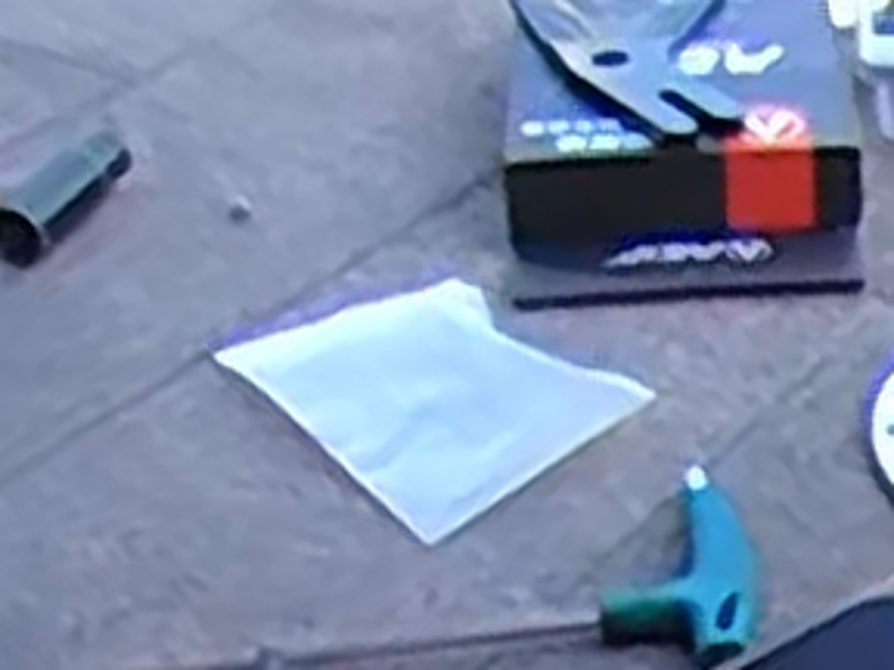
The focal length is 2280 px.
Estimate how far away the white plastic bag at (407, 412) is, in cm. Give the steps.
Endpoints: (217, 354), (652, 398)
Actual size: about 15.4 cm
Size in the image = sqrt((652 - 217)^2 + (398 - 354)^2) = 437 px
Depth = focal length * actual size / size in the image = 2280 * 15.4 / 437 = 80.3 cm
